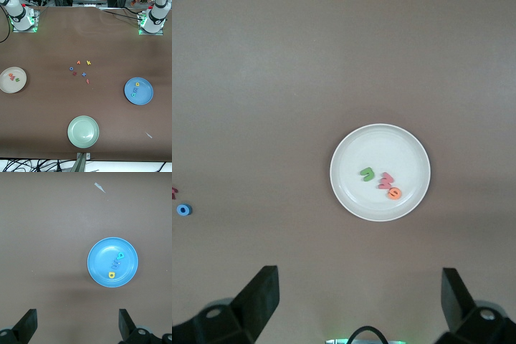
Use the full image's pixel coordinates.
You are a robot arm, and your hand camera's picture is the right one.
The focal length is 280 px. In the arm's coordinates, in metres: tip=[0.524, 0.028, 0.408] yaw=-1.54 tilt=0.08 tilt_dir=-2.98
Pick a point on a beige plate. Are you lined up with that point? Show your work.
Beige plate: pixel (357, 151)
Going straight down, the gripper lands at: (371, 164)
Offset right in the picture: about -0.027 m
Offset up in the picture: about 0.026 m
Picture right, in the arm's axes = (cos(yaw), sin(yaw)) = (cos(-1.54), sin(-1.54)) = (0.031, -1.000)
Picture up, in the arm's axes = (-sin(yaw), cos(yaw)) = (1.000, 0.031)
Move = offset right * picture right + offset up * picture up = -0.027 * (0.031, -1.000) + 0.026 * (1.000, 0.031) = (0.025, 0.028) m
Goal = tip + move = (0.524, 0.028) + (0.025, 0.028) = (0.549, 0.056) m
Distance to move = sqrt(0.025^2 + 0.028^2) = 0.038 m
Lined up (within 0.02 m)? 0.038 >= 0.02, so no
